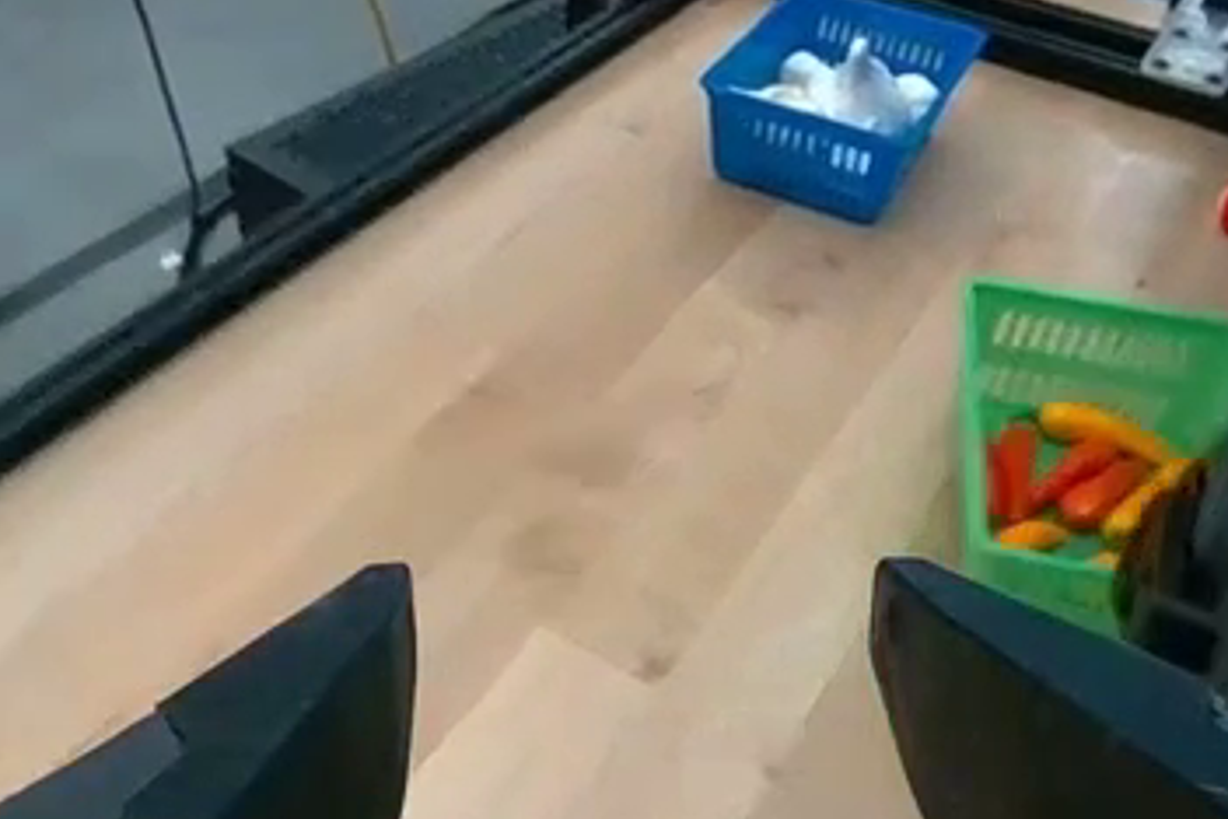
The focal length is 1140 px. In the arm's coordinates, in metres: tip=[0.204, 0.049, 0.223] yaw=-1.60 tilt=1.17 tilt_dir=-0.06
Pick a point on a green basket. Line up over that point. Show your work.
Green basket: pixel (1086, 453)
Going straight down, the gripper lands: below the picture
Gap right in the picture ≈ 0.224 m
Gap up in the picture ≈ 0.254 m
Picture right, in the arm's axes = (cos(yaw), sin(yaw)) = (cos(-1.60), sin(-1.60)) = (-0.029, -1.000)
Picture up, in the arm's axes = (-sin(yaw), cos(yaw)) = (1.000, -0.029)
Move = gap right × picture right + gap up × picture up = 0.224 × (-0.029, -1.000) + 0.254 × (1.000, -0.029) = (0.248, -0.231) m
Target = tip + move = (0.204, 0.049) + (0.248, -0.231) = (0.452, -0.182) m
Length of the move = √(0.248² + (-0.231)²) = 0.339 m
Lined up already (within 0.02 m)? 0.339 ≥ 0.02, so no
